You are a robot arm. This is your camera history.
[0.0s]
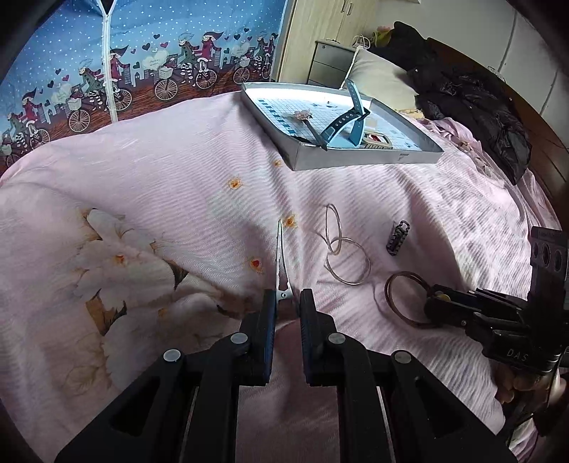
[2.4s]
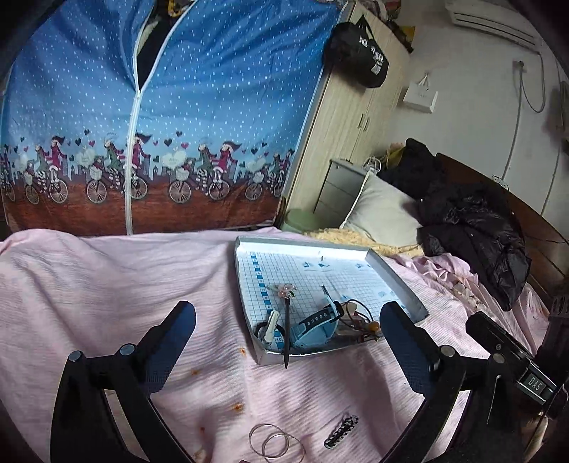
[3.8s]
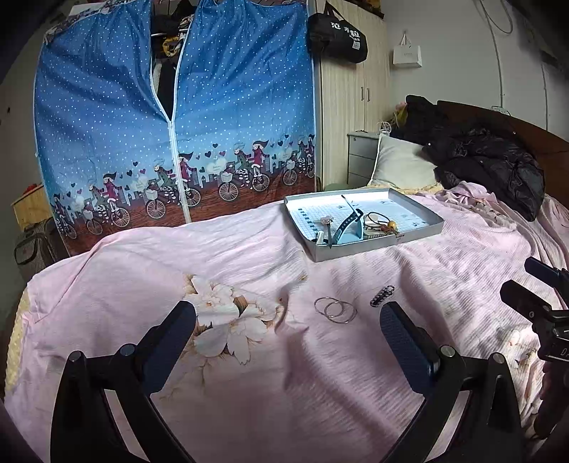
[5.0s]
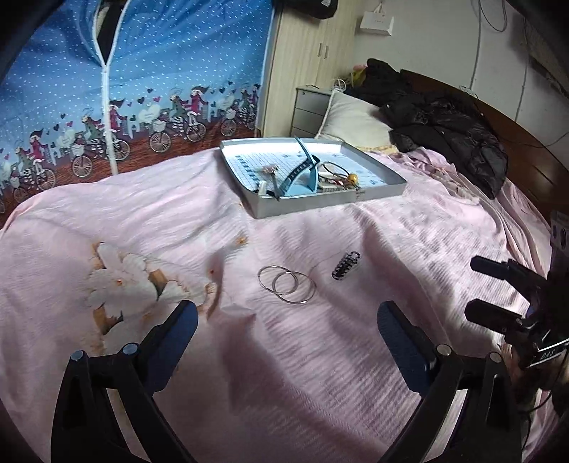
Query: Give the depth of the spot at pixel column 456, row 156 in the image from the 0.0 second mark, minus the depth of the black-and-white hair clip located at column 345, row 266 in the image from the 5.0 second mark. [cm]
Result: 11.8 cm.
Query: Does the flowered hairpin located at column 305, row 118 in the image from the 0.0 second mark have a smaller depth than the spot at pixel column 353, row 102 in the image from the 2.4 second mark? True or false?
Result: True.
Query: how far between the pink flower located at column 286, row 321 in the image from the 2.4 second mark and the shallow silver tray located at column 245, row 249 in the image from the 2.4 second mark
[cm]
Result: Around 18.7 cm.
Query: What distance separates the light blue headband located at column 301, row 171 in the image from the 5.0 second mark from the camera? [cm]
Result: Around 30.5 cm.
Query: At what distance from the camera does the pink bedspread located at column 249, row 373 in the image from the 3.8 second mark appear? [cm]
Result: Around 20.6 cm.
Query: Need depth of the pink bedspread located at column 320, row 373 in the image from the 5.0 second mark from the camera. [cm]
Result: Around 15.0 cm.
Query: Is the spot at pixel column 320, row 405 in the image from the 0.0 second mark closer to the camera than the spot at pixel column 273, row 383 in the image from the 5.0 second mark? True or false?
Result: True.
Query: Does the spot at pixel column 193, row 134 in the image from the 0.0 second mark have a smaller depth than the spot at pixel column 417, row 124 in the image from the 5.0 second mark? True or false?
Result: True.
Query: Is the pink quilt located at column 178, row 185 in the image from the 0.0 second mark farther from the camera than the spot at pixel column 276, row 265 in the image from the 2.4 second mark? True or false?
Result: False.
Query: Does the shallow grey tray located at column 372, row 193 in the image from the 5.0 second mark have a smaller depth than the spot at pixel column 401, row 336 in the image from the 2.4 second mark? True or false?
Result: False.
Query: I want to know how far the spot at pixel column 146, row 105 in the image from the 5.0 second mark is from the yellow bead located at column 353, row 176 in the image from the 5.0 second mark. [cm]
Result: Around 82.7 cm.
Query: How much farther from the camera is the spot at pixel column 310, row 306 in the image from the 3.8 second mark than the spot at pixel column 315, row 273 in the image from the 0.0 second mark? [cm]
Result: 14.3 cm.
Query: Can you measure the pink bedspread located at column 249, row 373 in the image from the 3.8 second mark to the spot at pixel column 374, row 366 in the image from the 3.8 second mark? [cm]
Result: Around 13.9 cm.
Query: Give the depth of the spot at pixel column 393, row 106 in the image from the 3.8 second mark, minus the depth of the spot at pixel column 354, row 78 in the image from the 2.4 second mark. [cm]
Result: 41.5 cm.
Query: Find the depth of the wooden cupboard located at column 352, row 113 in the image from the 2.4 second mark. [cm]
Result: Around 109.6 cm.
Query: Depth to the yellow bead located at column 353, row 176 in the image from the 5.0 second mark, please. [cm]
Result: Around 33.1 cm.
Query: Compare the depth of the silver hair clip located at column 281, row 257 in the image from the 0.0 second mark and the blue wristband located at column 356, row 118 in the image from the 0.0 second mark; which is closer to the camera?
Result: The silver hair clip.
